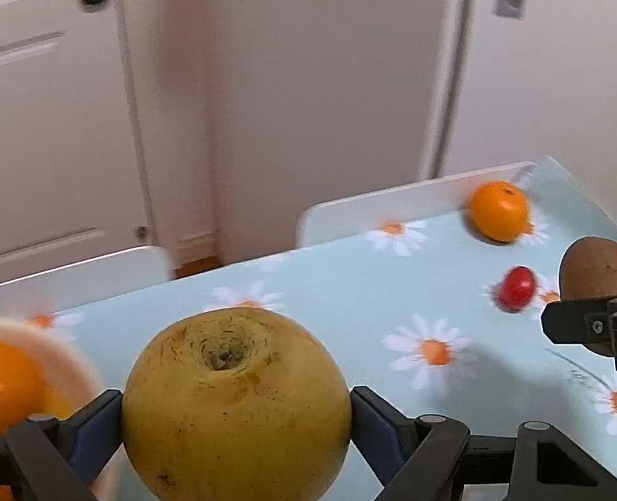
Q: Please estimate how far point <45, 452> lies from point <252, 14>. (in inches) Just the number.
A: 33.8
Q: how far is it point <40, 394> to point <307, 278>
(in inches) Just the number.
A: 8.1
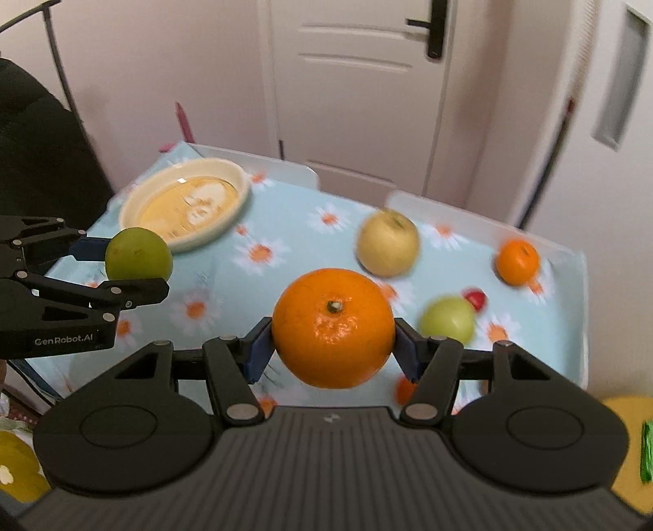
Q: Please estimate how far point <127, 343> lies from point <374, 192>. (in inches) Just the number.
A: 53.9
Q: how far is it point <252, 40> to point <247, 102>
(in inches) Just the number.
A: 11.9
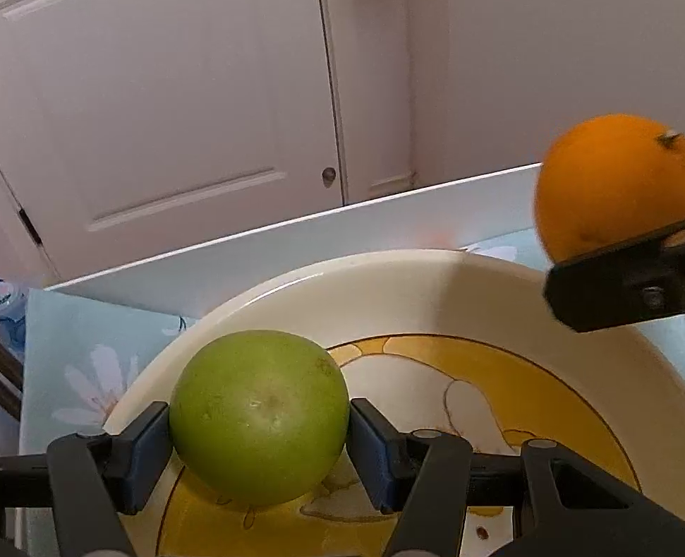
Q: Please estimate how far point <397, 302> lies from point <310, 333>. (in inches) Just the number.
A: 1.4
Q: how far is it point <629, 52> to point <592, 379>
(in inches) Just the number.
A: 20.2
